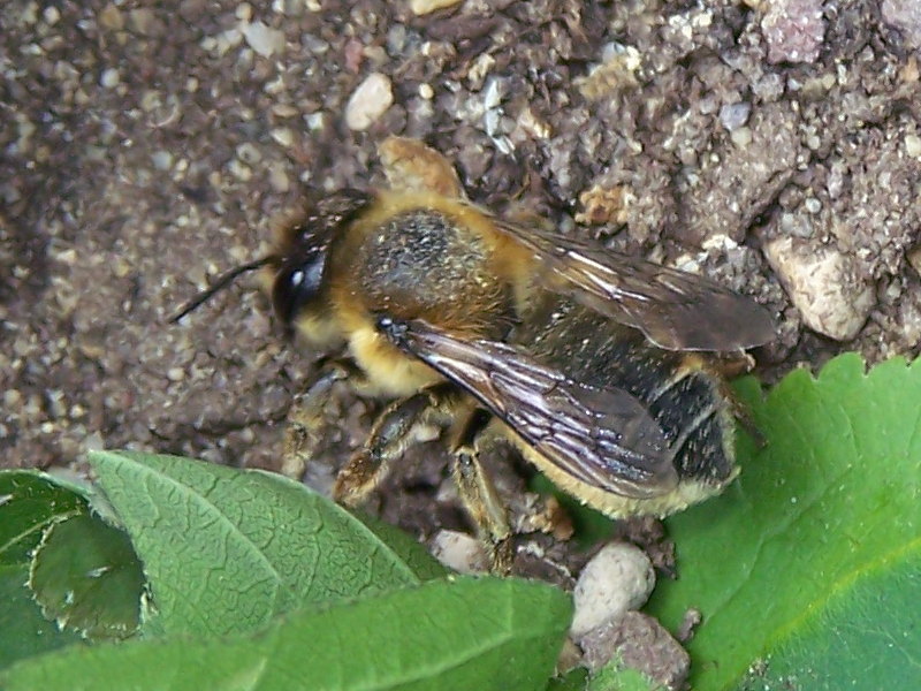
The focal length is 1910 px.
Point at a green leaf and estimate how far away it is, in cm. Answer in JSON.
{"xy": [237, 544], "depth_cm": 4.9}
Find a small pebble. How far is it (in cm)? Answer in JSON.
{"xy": [822, 286], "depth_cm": 5.8}
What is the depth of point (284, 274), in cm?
5.4
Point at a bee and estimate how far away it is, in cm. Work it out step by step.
Position in the image: (512, 346)
Endpoints: (241, 267), (733, 433)
Size in pixels = √((733 - 241)² + (433 - 267)²) = 519 px
True size ≈ 1.5 cm
Depth = focal length · true size / size in pixels = 1910 · 1.5 / 519 = 5.5 cm
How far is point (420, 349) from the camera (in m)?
0.053
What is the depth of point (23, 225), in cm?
5.8
